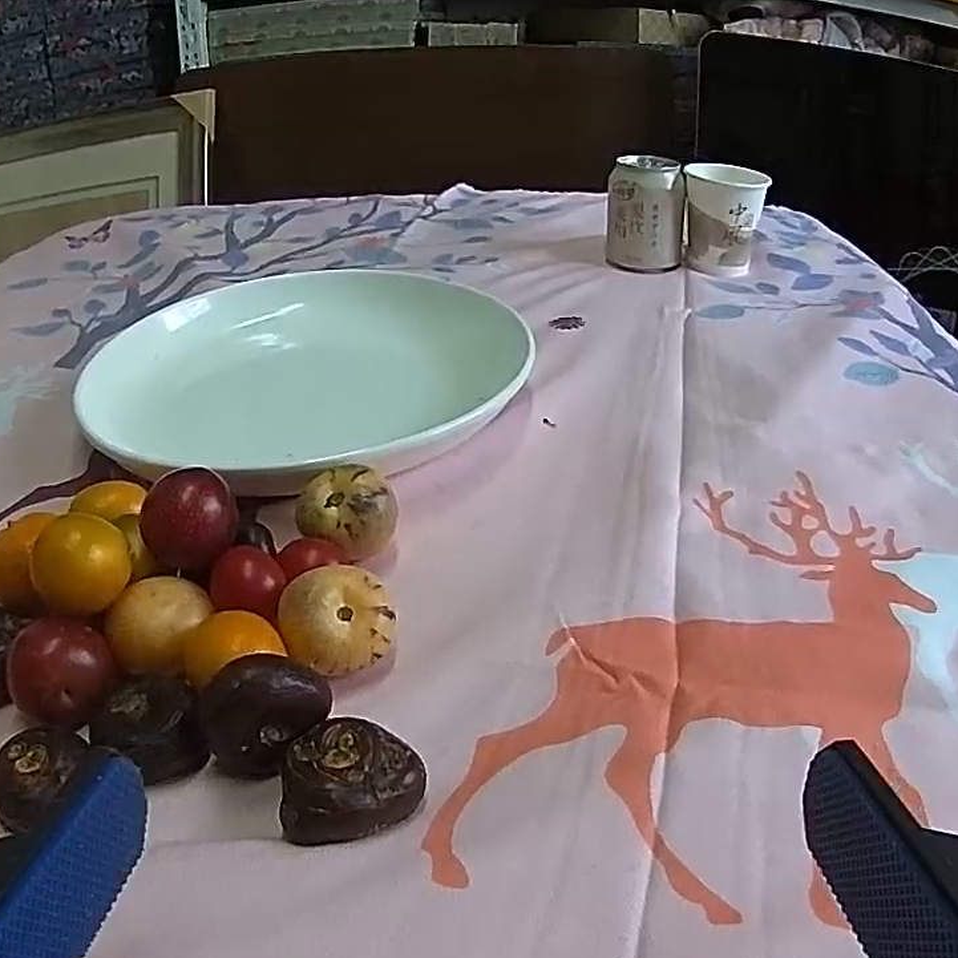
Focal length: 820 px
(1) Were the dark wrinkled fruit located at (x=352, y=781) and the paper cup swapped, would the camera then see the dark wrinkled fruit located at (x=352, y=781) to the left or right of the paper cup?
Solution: Right.
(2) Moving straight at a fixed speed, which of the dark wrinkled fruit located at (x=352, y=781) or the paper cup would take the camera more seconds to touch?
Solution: The paper cup.
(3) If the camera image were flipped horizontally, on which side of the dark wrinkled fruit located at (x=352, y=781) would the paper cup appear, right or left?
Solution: Left.
